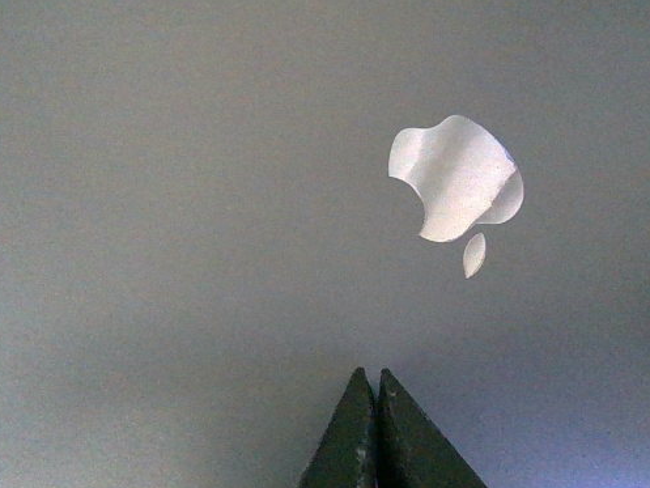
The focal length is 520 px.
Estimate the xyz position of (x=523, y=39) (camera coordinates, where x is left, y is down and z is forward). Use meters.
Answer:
(-0.047, -0.049, 0.128)

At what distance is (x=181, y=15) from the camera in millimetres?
119

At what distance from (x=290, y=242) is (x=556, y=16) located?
88mm

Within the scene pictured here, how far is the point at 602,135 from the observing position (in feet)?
0.404

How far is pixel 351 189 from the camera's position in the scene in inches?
4.36

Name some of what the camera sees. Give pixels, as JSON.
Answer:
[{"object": "logo", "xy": [454, 179]}]

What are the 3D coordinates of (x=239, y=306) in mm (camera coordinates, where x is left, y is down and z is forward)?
(17, 12, 102)

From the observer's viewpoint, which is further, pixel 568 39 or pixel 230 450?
pixel 568 39

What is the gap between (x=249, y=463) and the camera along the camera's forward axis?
9.4 centimetres

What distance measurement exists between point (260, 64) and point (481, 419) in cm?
8.8

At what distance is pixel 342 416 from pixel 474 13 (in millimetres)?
101

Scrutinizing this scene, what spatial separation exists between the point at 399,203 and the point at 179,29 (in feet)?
0.203

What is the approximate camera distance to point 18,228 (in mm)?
101

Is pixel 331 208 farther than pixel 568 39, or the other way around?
pixel 568 39

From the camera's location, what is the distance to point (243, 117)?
4.44 inches

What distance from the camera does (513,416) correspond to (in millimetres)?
102

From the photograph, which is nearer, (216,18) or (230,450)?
(230,450)

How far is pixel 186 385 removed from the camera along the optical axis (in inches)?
3.80
